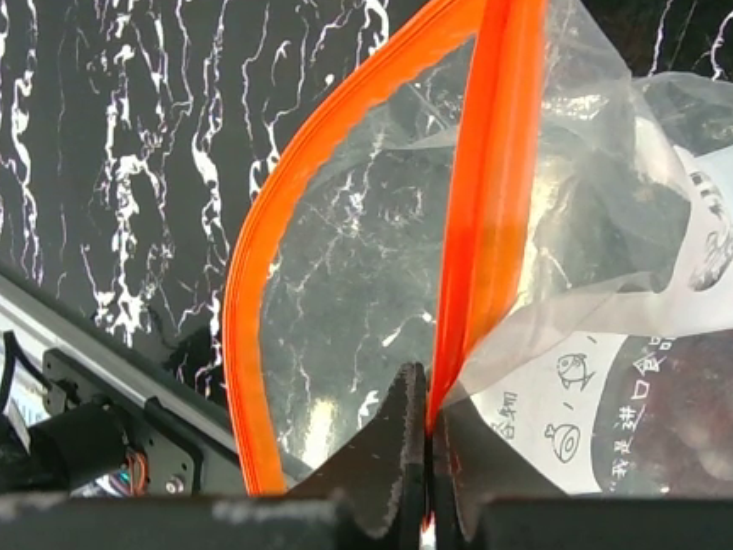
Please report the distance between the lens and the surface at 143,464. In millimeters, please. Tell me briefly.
In this image, the depth of the surface at 143,464 is roughly 572mm.
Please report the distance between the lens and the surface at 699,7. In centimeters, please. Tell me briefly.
The surface at 699,7 has a depth from the camera of 26.7cm.
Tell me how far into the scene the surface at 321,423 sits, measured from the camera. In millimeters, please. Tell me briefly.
Along the camera's viewing axis, the surface at 321,423 is 459mm out.
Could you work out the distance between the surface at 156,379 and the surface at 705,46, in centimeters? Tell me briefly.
The surface at 156,379 and the surface at 705,46 sit about 46.0cm from each other.
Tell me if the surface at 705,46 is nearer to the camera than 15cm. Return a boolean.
false
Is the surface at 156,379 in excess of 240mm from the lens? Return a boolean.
true
